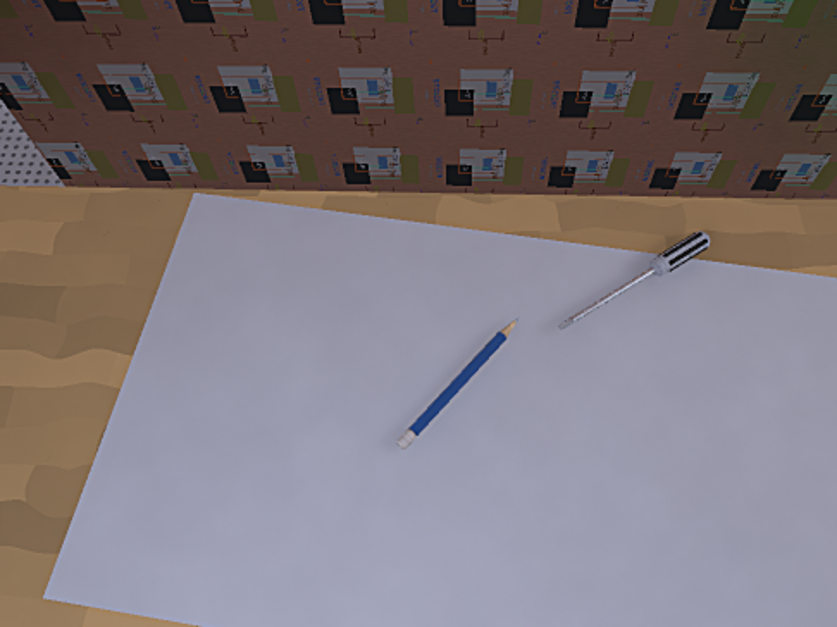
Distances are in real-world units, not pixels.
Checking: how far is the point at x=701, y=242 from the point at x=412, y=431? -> 25.2 centimeters.
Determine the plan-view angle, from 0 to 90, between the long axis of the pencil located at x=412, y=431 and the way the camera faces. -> 47°.
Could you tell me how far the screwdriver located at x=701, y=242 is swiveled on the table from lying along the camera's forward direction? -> 62°.
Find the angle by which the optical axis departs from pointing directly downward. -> 28°.
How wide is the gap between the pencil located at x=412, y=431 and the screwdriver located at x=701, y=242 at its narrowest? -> 2.8 centimeters.
